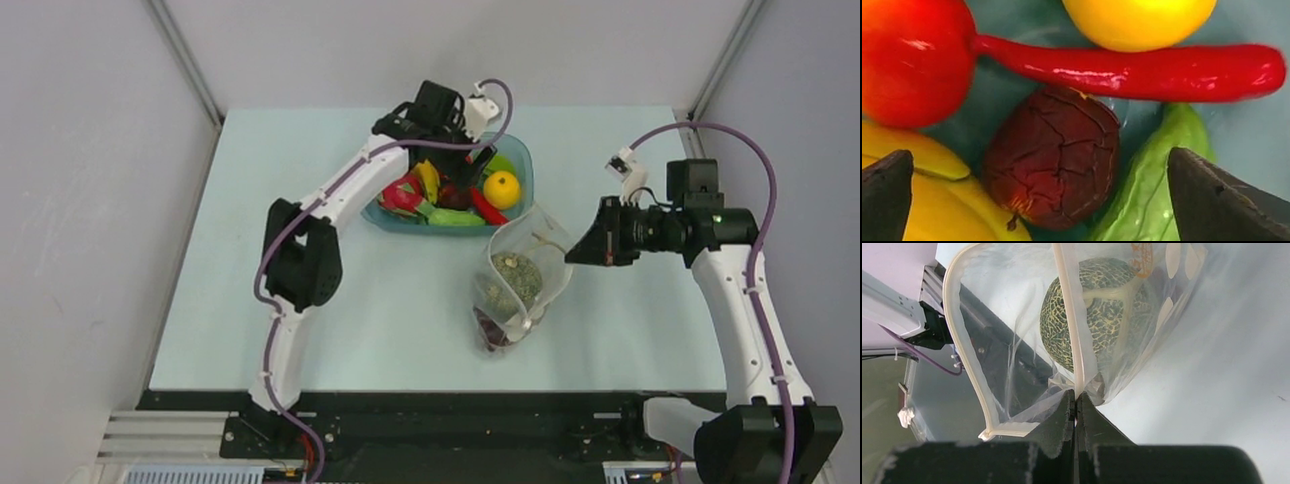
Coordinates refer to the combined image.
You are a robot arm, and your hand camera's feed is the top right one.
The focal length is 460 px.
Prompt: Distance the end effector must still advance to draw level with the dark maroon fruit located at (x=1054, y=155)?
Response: Approx. 33 millimeters.

